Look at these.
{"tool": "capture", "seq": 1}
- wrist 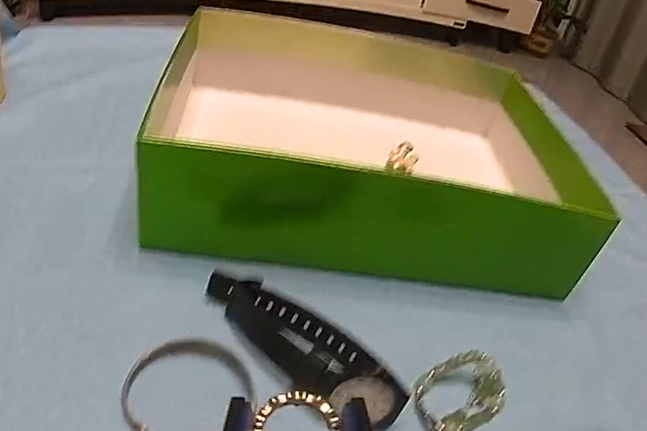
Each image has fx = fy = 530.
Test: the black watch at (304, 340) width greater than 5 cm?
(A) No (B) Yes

A

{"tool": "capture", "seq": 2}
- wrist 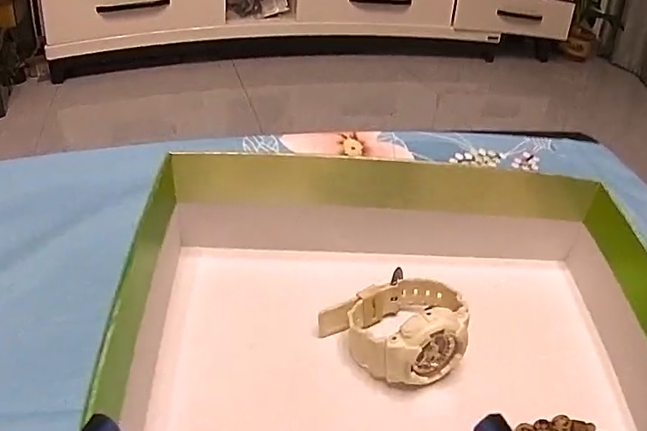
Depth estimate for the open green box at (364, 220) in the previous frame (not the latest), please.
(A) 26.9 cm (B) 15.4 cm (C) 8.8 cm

A

